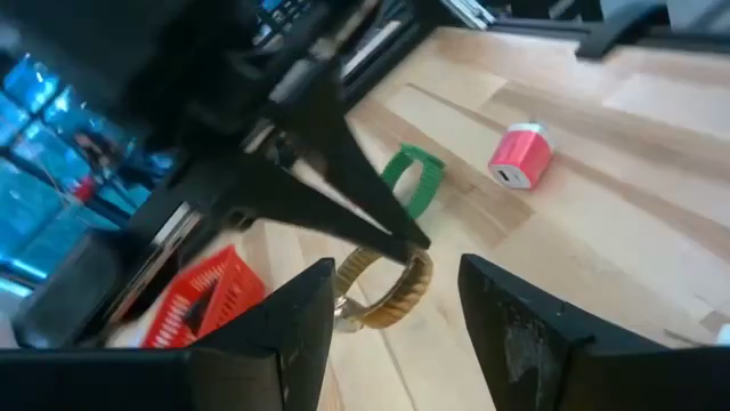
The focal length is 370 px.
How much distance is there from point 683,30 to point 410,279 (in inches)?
10.74

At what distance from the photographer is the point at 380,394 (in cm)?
22.9

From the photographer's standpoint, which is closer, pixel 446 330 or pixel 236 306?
pixel 446 330

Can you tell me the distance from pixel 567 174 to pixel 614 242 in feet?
0.20

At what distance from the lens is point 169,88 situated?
0.371 ft

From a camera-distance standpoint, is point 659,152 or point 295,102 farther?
point 659,152

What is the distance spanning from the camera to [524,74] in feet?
1.09

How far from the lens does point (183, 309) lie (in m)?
0.40

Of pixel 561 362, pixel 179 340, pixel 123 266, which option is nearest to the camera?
pixel 561 362

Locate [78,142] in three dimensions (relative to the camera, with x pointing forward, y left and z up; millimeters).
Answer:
(1891, 1499, 347)

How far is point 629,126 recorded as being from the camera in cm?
23.1

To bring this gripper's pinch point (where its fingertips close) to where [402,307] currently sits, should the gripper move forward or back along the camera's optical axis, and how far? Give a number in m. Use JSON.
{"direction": "forward", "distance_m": 0.021}

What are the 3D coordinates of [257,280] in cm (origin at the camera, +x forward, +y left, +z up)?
(38.3, 11.4, -7.4)

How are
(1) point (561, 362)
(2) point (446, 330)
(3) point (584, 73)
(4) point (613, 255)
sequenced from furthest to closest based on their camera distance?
(3) point (584, 73), (2) point (446, 330), (4) point (613, 255), (1) point (561, 362)

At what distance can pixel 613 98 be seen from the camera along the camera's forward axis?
0.25 meters

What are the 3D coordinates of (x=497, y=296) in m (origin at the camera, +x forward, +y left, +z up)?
(0.082, -0.029, -0.019)

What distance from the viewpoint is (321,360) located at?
8.5 cm

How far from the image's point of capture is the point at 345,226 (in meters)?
0.14

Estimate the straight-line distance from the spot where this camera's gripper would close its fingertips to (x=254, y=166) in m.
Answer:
0.06

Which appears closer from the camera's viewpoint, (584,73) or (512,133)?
(512,133)

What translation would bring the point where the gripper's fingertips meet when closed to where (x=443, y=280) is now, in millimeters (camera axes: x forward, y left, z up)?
(142, -41, -29)

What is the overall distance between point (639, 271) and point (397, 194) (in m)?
0.20

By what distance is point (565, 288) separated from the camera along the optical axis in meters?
0.20

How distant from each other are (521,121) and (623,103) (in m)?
0.07

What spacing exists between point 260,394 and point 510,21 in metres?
0.46

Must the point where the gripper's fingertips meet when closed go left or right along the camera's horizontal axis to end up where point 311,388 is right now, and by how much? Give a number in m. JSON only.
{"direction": "left", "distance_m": 0.022}

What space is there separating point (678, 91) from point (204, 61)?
265 mm
